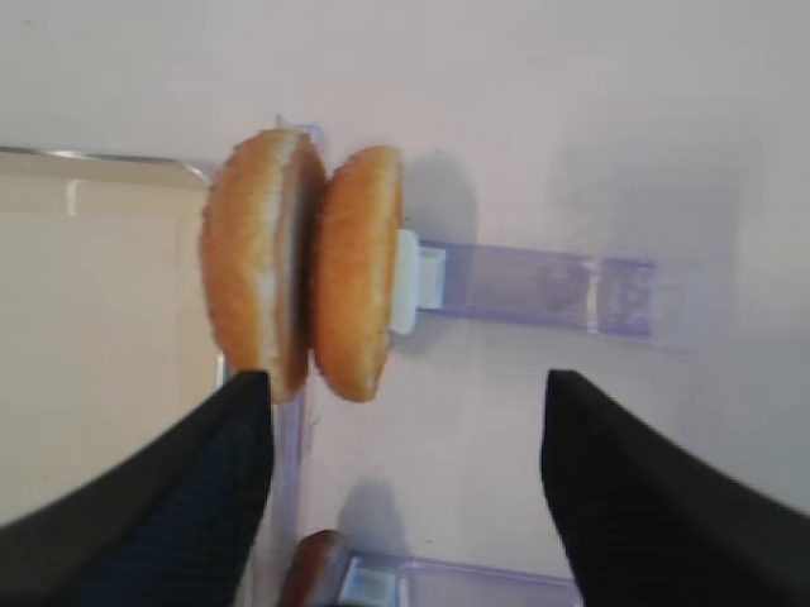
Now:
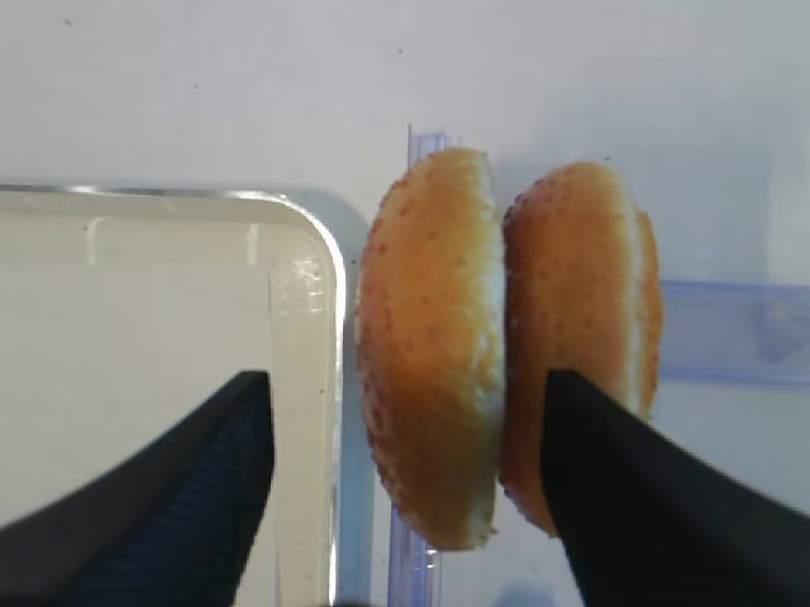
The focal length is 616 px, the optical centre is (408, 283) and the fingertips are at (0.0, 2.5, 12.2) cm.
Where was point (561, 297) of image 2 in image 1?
[336, 228]
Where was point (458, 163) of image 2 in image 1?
[272, 136]
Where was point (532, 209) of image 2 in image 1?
[335, 174]
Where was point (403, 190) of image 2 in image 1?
[235, 150]
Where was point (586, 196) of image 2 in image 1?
[365, 165]
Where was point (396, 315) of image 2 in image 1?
[215, 229]
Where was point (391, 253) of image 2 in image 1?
[217, 190]
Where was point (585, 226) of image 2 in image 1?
[357, 183]
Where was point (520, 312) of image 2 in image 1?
[315, 240]
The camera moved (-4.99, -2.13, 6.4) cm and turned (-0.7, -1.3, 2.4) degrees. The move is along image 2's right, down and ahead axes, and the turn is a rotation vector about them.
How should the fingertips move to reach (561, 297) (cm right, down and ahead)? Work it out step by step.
Match in image 1: (336, 228)
Lens distortion: small
Without the rotation = (336, 228) rotated by (0.7, 1.3, -2.4) degrees = (348, 223)
Shift in x = 348 - 561 = -213 px
Pixels from centre = 348 - 408 = -60 px
Depth = (focal length * move right - pixels from centre * move ahead) / shift = (616 * (-4.99) - (-60) * 6.4) / (-213) = (-3073.84 - (-384)) / (-213) = -2689.84 / (-213) = 12.6 cm
Right of the camera = (x - centre x) * depth / focal length = (561 - 408) * 12.6 / 616 = 3.1 cm
Down from the camera = (y - centre y) * depth / focal length = (297 - 283) * 12.6 / 616 = 0.3 cm
From the fingertips = (right, down, depth) - fingertips = (3.1, 0.3, 12.6) - (0.0, 2.5, 12.2) = (3.1, -2.2, 0.4) cm
Would the fingertips close on that exact spot? no
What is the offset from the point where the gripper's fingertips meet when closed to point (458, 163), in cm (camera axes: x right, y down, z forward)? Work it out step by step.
Match in image 1: (272, 136)
Lens distortion: small
Without the rotation = (272, 136) rotated by (0.7, 1.3, -2.4) degrees = (280, 134)
Shift in x = 280 - 458 = -178 px
Pixels from centre = 280 - 408 = -128 px
Depth = (focal length * move right - pixels from centre * move ahead) / shift = (616 * (-4.99) - (-128) * 6.4) / (-178) = (-3073.84 - (-819.2)) / (-178) = -2254.64 / (-178) = 12.7 cm
Right of the camera = (x - centre x) * depth / focal length = (458 - 408) * 12.7 / 616 = 1.0 cm
Down from the camera = (y - centre y) * depth / focal length = (163 - 283) * 12.7 / 616 = -2.5 cm
From the fingertips = (right, down, depth) - fingertips = (1.0, -2.5, 12.7) - (0.0, 2.5, 12.2) = (1.0, -5.0, 0.5) cm
Would the fingertips close on that exact spot? no
